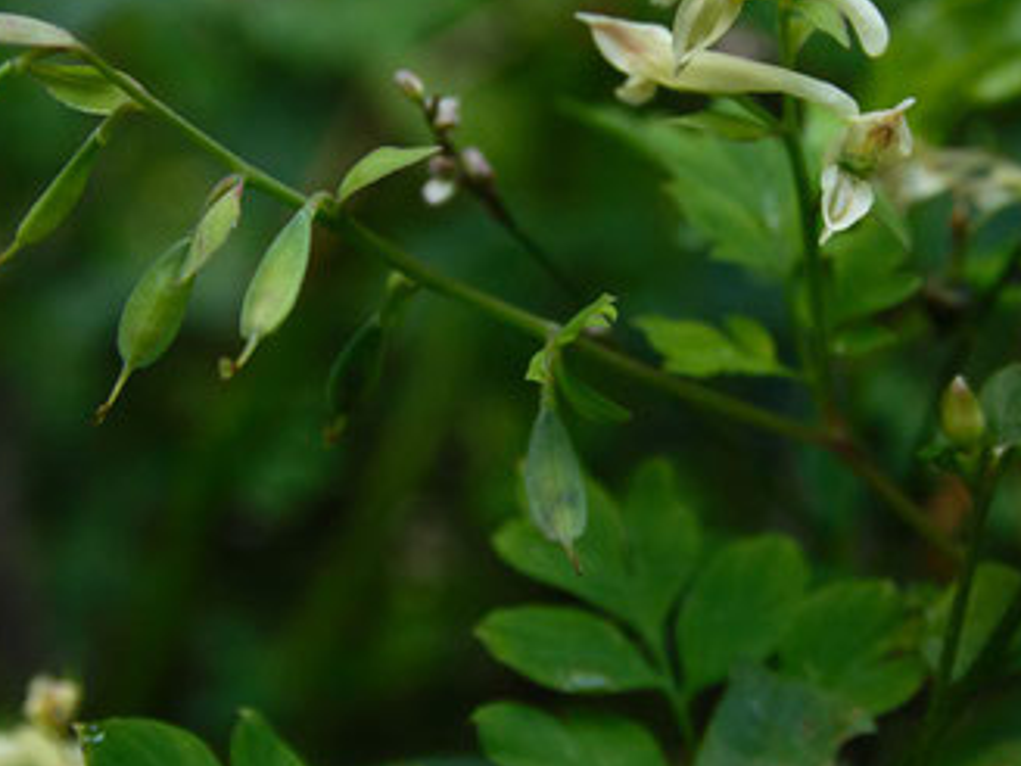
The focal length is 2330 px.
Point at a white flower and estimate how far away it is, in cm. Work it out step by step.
Position in the image: (698, 70)
Edges: (580, 23), (854, 104)
Size in pixels = sqrt((854 - 580)**2 + (104 - 23)**2) = 286 px
Physical size ~ 1.8 cm
Distance from the camera = focal length * physical size / size in pixels = 2330 * 1.8 / 286 = 14.7 cm
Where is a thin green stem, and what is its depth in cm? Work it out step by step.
Position in the image: (527, 319)
Edges: (79, 51), (938, 530)
Size in pixels = sqrt((938 - 79)**2 + (530 - 51)**2) = 984 px
Physical size ~ 6.7 cm
Distance from the camera = focal length * physical size / size in pixels = 2330 * 6.7 / 984 = 15.9 cm
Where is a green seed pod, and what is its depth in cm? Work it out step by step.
Position in the image: (275, 284)
Edges: (228, 378), (315, 197)
Size in pixels = sqrt((315 - 228)**2 + (378 - 197)**2) = 201 px
Physical size ~ 1.2 cm
Distance from the camera = focal length * physical size / size in pixels = 2330 * 1.2 / 201 = 13.9 cm
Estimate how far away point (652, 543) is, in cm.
16.4
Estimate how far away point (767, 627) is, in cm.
16.1
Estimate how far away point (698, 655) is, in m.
0.162
